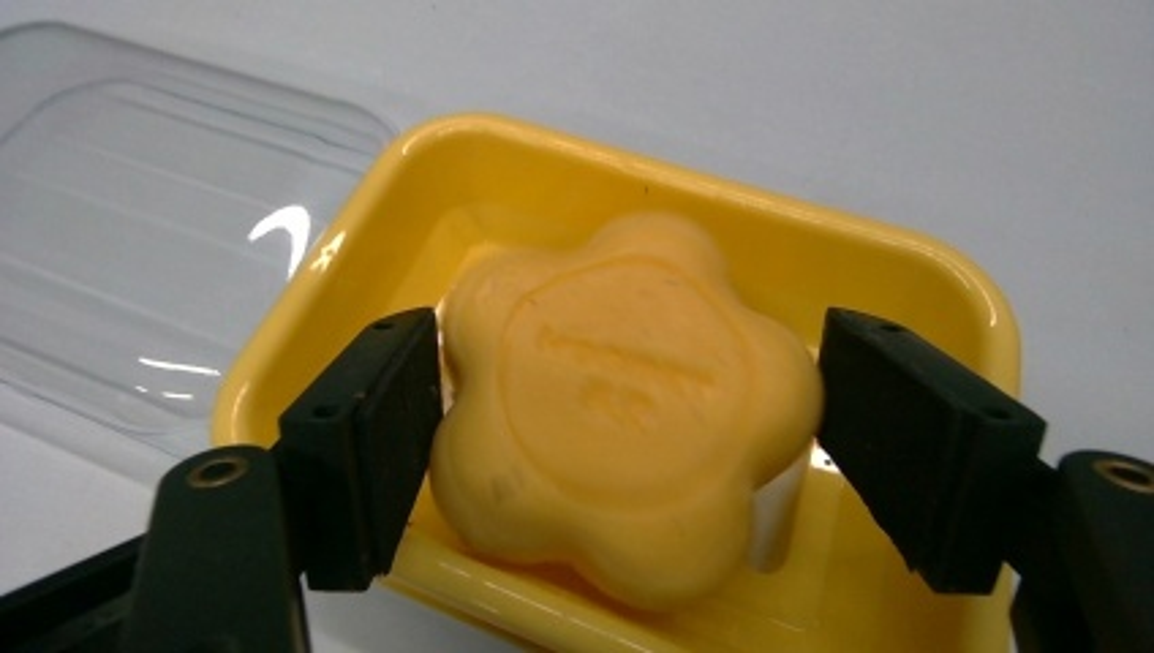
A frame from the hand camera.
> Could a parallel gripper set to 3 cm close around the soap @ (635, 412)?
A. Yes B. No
B
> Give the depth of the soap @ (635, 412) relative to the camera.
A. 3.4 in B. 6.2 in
A
